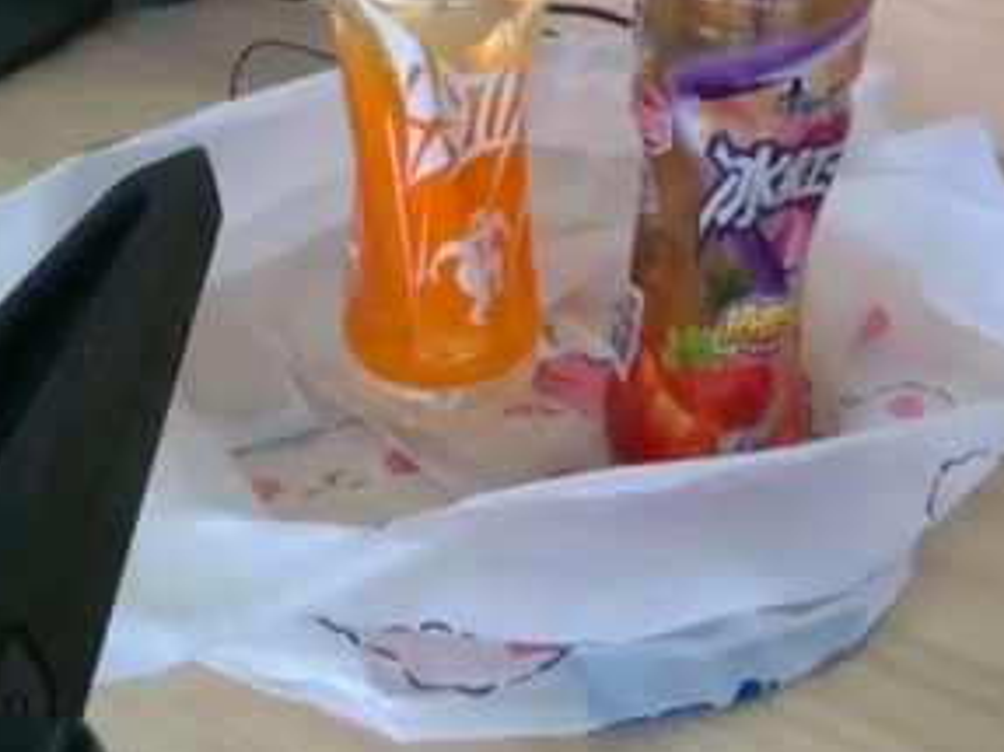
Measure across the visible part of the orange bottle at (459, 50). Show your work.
Real size ~ 5.9 cm
Endpoints: (337, 50), (536, 50)
Apparent size = 536 - 337 = 199 px
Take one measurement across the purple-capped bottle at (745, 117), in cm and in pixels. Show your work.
Real size ~ 5.9 cm
Endpoints: (636, 108), (852, 127)
Apparent size = sqrt((852 - 636)**2 + (127 - 108)**2) = 217 px
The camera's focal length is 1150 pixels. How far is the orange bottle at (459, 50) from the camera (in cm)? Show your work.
Depth = focal length * real size / apparent size = 1150 * 5.9 / 199 = 34.1 cm
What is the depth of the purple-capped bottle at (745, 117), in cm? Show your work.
Depth = focal length * real size / apparent size = 1150 * 5.9 / 217 = 31.3 cm
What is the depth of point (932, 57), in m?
0.618
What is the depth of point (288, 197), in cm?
41.8
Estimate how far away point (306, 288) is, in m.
0.430
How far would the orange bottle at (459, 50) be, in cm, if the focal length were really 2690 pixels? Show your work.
Depth = focal length * real size / apparent size = 2690 * 5.9 / 199 = 79.8 cm
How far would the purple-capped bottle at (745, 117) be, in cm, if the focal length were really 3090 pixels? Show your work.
Depth = focal length * real size / apparent size = 3090 * 5.9 / 217 = 84.0 cm
